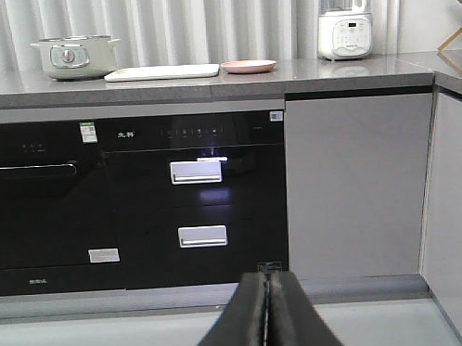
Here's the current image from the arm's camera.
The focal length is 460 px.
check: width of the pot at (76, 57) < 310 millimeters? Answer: yep
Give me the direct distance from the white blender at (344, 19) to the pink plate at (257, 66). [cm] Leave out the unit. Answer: 41.2
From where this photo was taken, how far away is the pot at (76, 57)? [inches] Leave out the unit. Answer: 60.1
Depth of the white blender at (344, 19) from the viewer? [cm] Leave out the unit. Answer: 171.7
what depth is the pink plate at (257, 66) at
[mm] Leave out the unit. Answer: 1563
